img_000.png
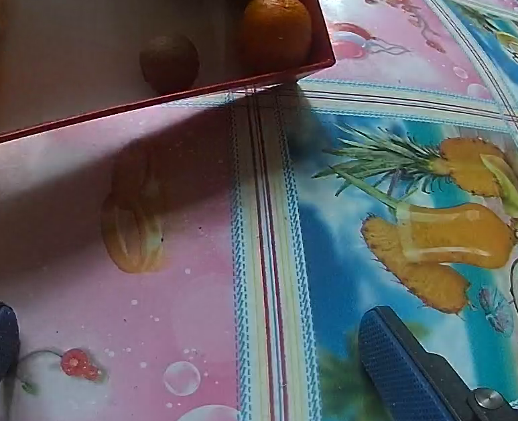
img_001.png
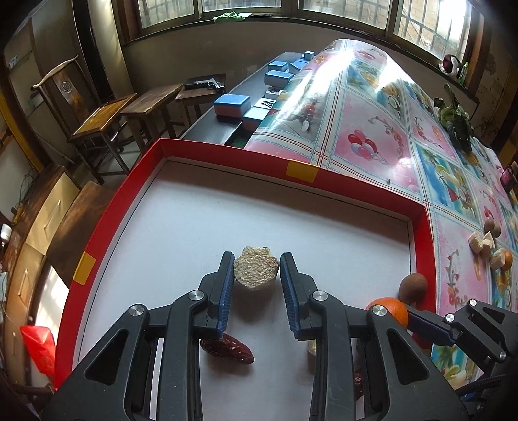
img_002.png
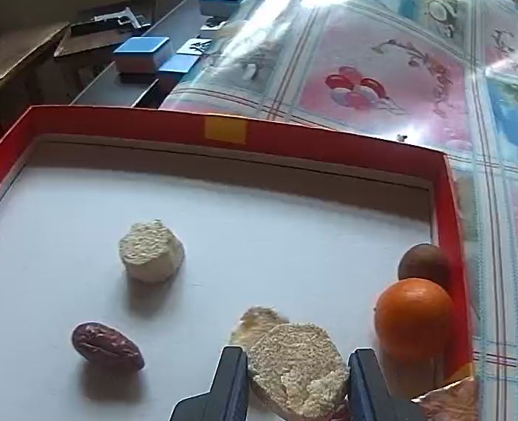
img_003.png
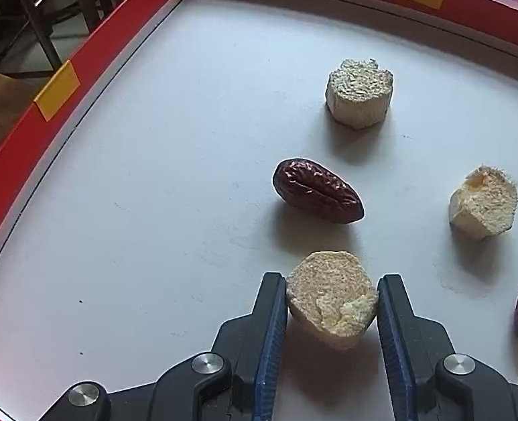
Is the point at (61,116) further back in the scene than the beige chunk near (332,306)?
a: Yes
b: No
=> a
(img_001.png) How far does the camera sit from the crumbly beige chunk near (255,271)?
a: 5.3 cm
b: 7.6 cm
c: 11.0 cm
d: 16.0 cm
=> c
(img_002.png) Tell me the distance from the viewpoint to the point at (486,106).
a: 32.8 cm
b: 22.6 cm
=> a
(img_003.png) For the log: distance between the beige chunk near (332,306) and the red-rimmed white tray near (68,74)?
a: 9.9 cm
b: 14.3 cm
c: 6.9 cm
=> b
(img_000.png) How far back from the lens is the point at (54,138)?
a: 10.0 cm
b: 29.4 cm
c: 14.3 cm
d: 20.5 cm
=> c
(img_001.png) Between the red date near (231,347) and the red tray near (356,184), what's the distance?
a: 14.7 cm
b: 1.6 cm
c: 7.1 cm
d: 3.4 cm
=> a
